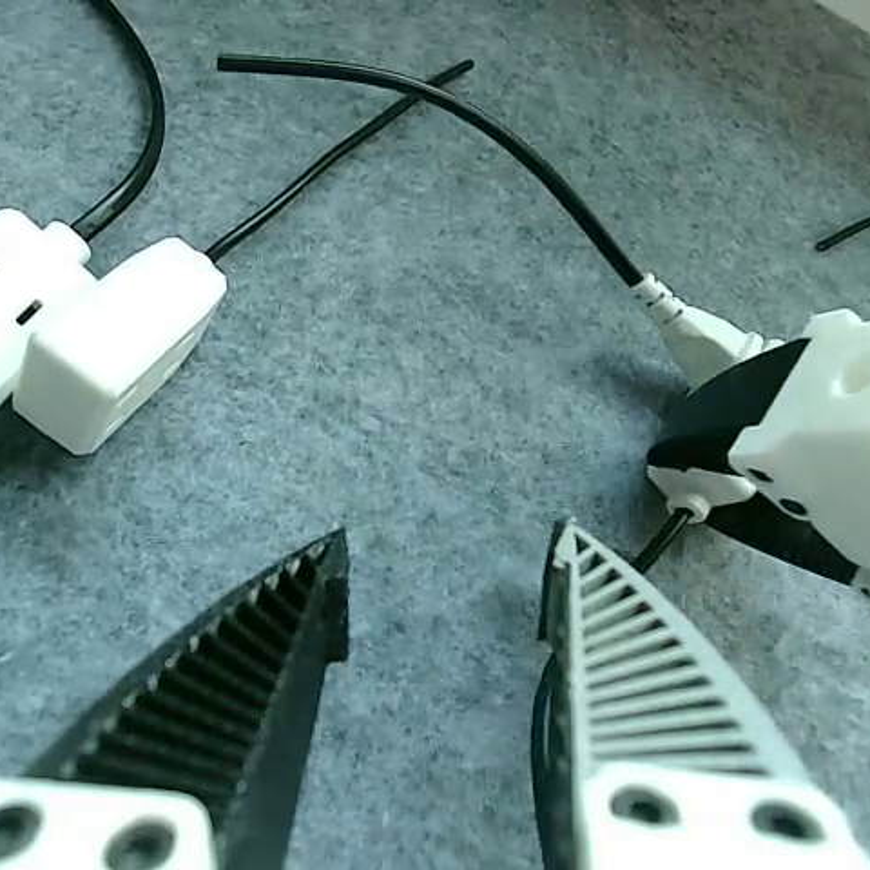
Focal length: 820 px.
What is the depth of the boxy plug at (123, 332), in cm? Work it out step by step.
Physical size: about 5.2 cm
Edge pixels: (33, 423), (201, 255)
Size in pixels = sqrt((201 - 33)^2 + (423 - 255)^2) = 238 px
Depth = focal length * physical size / size in pixels = 820 * 5.2 / 238 = 17.9 cm
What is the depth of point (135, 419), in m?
0.195
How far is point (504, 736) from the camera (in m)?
0.193
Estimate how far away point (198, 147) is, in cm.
23.2
